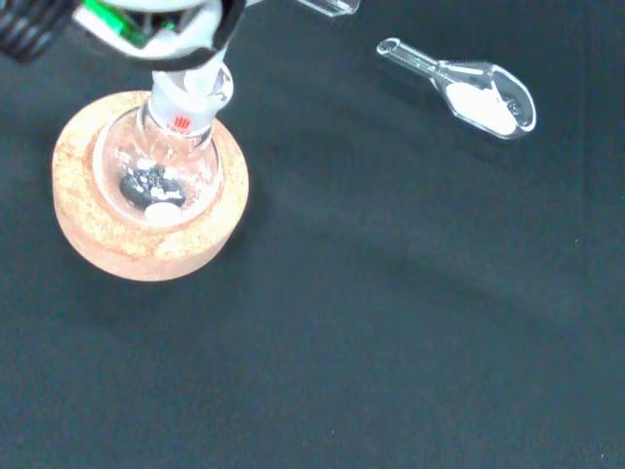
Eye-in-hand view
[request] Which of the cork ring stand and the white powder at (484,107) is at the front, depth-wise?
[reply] The cork ring stand.
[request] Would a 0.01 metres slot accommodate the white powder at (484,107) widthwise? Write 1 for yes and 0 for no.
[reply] 0
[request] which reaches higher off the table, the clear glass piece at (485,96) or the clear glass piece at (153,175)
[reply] The clear glass piece at (153,175).
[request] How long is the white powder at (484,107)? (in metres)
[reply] 0.05 metres.
